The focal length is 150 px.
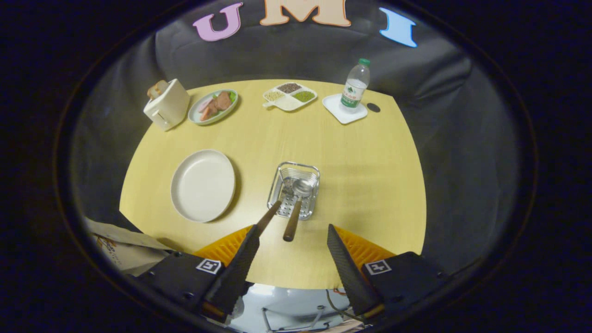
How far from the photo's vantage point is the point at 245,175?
1.195 feet

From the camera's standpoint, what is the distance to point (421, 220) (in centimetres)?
30.2

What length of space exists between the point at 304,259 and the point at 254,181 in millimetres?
241

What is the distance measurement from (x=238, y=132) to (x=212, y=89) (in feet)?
1.461

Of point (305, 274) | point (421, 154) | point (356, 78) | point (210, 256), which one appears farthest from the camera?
point (421, 154)

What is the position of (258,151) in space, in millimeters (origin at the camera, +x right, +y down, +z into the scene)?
(-107, -64, 391)

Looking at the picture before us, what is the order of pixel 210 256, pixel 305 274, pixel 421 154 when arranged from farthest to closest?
1. pixel 421 154
2. pixel 305 274
3. pixel 210 256

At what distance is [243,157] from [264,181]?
102mm

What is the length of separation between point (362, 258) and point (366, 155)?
357 millimetres

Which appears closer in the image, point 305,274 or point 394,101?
point 305,274

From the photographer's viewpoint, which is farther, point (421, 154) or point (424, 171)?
point (421, 154)

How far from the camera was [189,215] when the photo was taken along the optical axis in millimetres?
310

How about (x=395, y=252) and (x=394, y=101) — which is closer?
(x=395, y=252)

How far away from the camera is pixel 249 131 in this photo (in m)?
0.421

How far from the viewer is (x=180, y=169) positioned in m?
0.342

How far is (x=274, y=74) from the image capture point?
587 millimetres

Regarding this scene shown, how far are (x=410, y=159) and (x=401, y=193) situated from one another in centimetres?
13.5

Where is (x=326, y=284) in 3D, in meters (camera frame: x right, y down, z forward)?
(0.065, 0.300, 0.256)

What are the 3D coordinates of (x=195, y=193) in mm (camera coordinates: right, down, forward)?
(-276, 64, 337)

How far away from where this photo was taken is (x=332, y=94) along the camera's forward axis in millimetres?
493

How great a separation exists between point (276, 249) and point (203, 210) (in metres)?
0.212

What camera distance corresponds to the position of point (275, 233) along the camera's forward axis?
30.7cm

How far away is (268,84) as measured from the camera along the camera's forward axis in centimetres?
53.4
